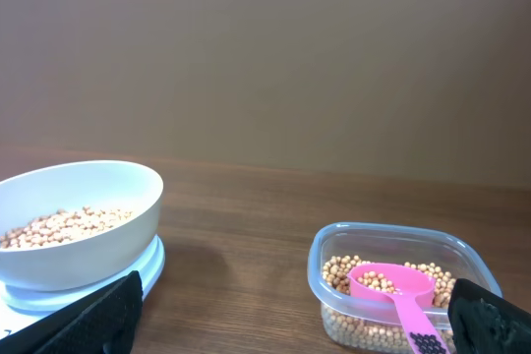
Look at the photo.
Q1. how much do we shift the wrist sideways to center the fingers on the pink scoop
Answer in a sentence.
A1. Lining my fingers up with the pink scoop takes a sideways move of 0.083 meters right.

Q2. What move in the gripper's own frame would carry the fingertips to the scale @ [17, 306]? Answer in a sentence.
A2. Seen from the gripper's frame, the fingertips reach the scale by moving 0.240 meters left, 0.142 meters down and 0.126 meters forward.

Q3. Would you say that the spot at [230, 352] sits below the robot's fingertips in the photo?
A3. Yes.

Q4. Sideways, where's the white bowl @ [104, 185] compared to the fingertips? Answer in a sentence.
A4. Lining my fingers up with the white bowl takes a sideways move of 0.230 meters left.

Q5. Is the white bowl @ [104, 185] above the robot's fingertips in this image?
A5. Yes.

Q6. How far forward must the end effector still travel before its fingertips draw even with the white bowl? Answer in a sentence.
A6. The white bowl lies ahead of the gripper tips, along the gripper axis, by 0.264 meters.

